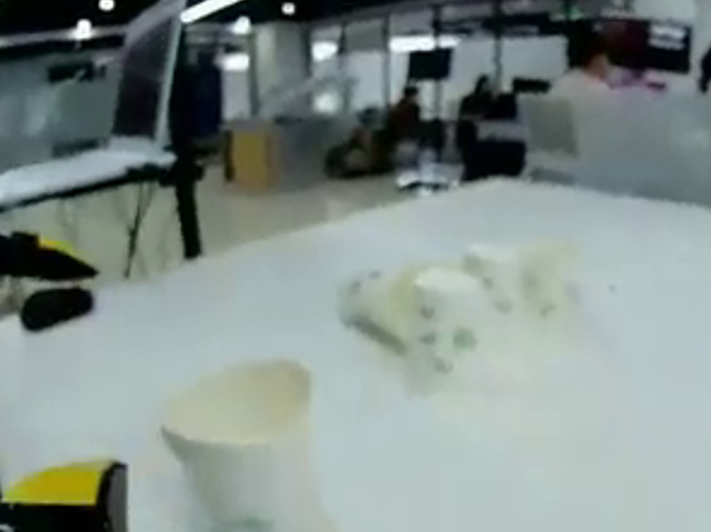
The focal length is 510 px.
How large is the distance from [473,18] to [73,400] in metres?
5.710

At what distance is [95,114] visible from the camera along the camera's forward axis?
5513 mm

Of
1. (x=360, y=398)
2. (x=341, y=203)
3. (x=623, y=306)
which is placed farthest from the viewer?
(x=341, y=203)

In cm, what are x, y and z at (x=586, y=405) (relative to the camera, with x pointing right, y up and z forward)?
(16.4, -10.3, 33.2)

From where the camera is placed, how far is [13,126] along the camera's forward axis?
197.40 inches

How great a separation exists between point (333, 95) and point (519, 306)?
5469 mm

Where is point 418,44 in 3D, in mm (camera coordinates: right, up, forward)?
(658, 2471, 5295)

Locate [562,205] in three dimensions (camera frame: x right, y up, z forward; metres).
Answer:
(0.412, 0.120, 0.958)

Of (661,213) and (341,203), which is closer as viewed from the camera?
(661,213)

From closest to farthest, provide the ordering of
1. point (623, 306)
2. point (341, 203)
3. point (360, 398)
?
point (360, 398)
point (623, 306)
point (341, 203)

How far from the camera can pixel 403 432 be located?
0.329 m

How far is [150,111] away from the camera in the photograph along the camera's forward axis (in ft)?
2.158

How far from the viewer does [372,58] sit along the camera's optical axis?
538.8 cm

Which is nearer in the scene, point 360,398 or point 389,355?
point 360,398

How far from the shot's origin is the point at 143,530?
0.242 m

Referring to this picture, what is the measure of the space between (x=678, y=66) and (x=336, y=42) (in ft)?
12.673

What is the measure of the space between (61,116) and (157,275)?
5.991 m

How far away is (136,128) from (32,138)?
5863mm

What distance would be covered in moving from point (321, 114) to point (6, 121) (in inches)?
155.13

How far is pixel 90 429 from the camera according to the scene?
0.331 m

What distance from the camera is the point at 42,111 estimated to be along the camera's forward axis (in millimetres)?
5164

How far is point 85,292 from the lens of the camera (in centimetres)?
55.9

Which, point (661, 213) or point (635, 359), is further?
point (661, 213)
